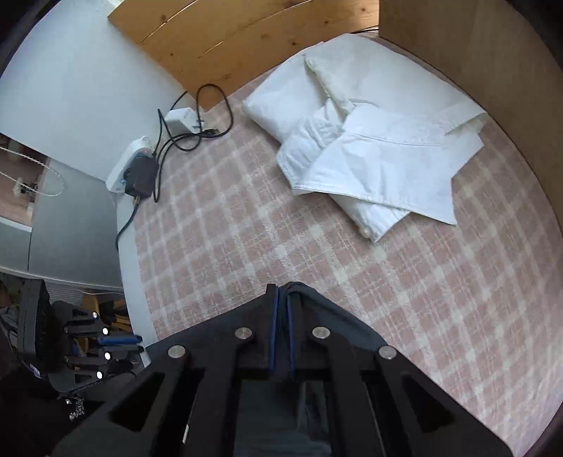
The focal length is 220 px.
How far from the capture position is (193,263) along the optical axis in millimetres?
245

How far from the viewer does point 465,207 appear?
15.1 cm

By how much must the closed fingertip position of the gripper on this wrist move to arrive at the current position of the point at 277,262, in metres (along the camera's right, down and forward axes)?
(-0.005, -0.007, 0.076)

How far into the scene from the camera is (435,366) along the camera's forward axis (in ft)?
0.413

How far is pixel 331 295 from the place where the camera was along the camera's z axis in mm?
179

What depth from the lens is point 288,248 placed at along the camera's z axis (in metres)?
0.206

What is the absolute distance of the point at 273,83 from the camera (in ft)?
0.772

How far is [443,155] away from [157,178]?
40.7 cm

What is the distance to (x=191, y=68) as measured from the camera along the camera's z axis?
9.61 inches

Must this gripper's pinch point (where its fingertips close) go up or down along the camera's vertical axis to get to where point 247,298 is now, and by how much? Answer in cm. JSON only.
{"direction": "down", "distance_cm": 3.0}

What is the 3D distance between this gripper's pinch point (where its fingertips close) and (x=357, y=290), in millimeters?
78

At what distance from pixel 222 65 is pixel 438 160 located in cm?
32.9

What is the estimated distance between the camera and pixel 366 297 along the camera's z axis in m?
0.168

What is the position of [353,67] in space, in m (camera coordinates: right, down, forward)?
(0.087, -0.199, 0.194)

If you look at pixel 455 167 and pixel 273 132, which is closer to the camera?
pixel 455 167

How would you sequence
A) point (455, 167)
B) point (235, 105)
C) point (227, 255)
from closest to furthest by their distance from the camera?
point (455, 167) → point (227, 255) → point (235, 105)

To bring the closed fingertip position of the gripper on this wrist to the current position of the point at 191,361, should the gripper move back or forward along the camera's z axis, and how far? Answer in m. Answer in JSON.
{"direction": "back", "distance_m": 0.068}

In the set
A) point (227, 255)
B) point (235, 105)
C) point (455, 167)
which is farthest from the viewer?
point (235, 105)

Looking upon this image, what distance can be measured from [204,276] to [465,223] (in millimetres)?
281

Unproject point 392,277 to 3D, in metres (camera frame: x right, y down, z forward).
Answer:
(0.095, 0.039, 0.164)

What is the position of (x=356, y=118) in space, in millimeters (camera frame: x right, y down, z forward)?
(69, -103, 168)

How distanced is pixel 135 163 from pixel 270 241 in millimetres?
297

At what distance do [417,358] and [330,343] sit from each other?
0.459ft

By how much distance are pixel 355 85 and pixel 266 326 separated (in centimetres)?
24.1

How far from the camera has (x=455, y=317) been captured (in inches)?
5.20

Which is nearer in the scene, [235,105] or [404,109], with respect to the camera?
[404,109]
